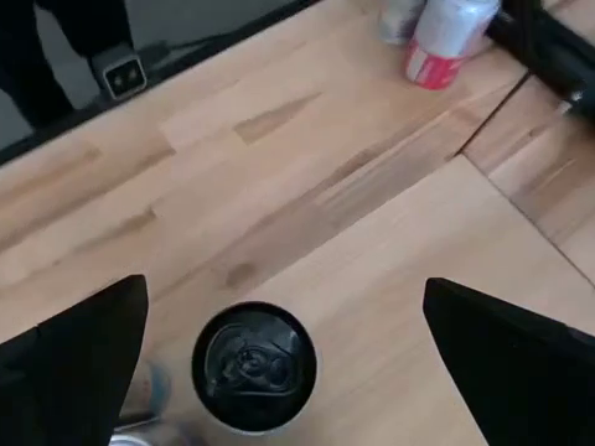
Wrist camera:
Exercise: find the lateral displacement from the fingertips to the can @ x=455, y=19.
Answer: Around 184 mm to the right.
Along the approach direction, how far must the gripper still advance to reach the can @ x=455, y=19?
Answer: 344 mm ahead.
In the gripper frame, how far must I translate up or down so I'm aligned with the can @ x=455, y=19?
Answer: Offset is 106 mm up.
